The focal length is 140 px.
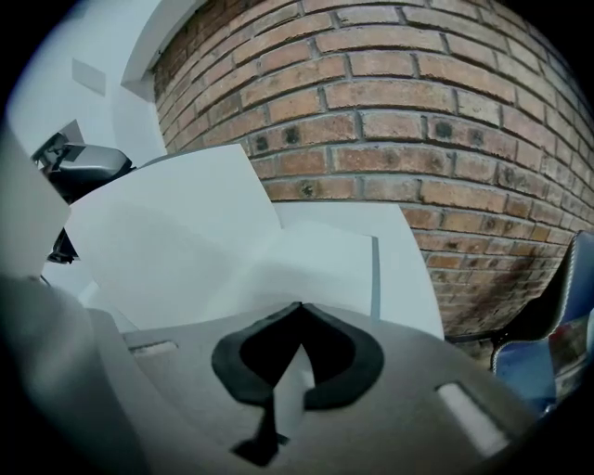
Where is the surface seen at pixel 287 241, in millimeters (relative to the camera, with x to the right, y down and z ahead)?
(-17, 10, 206)

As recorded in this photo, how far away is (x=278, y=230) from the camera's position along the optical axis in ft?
0.76

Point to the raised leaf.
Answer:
(175, 237)

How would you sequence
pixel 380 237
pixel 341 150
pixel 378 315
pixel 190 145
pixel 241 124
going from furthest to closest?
pixel 190 145 → pixel 241 124 → pixel 341 150 → pixel 380 237 → pixel 378 315

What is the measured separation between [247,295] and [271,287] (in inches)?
1.11

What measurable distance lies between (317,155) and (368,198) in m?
0.14

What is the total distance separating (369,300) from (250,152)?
38.1 centimetres

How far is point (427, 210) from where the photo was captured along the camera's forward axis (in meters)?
0.23

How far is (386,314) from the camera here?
9.5 centimetres

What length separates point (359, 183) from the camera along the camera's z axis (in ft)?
0.87

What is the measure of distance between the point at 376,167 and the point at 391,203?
0.08 metres

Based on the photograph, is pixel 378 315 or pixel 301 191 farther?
pixel 301 191

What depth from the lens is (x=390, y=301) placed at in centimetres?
10.4

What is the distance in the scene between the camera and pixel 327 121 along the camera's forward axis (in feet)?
0.72

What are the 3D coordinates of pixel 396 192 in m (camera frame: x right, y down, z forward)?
(0.197, -0.085, 0.244)

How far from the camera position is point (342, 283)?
13.2 centimetres

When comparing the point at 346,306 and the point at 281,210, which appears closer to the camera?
the point at 346,306

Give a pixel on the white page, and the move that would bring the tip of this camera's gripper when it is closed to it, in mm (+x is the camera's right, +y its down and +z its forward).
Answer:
[321,256], offset (35, -27, 63)

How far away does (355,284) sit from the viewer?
12.8cm
